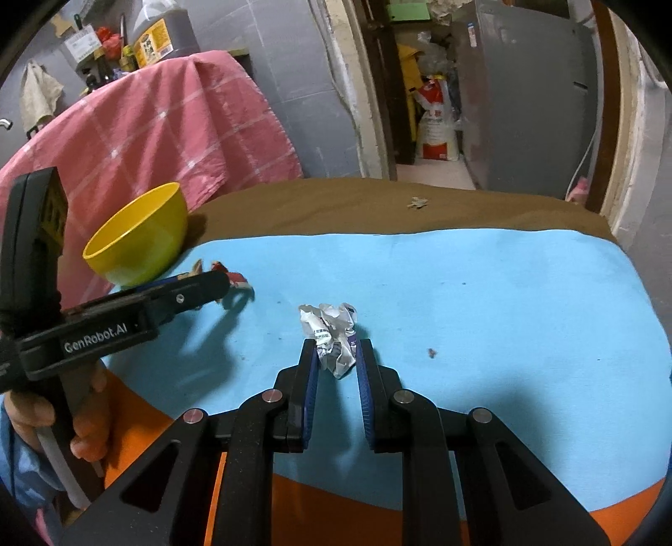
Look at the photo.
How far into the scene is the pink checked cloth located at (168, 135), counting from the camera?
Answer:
29.6 cm
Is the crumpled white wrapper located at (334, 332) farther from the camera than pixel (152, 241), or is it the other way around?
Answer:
pixel (152, 241)
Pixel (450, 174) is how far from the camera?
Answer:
115.9 cm
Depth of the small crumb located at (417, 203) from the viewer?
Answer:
17.1 cm
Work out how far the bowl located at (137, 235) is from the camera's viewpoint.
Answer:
17.8 cm
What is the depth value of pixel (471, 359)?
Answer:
10.3 cm
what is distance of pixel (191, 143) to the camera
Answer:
33.5 cm
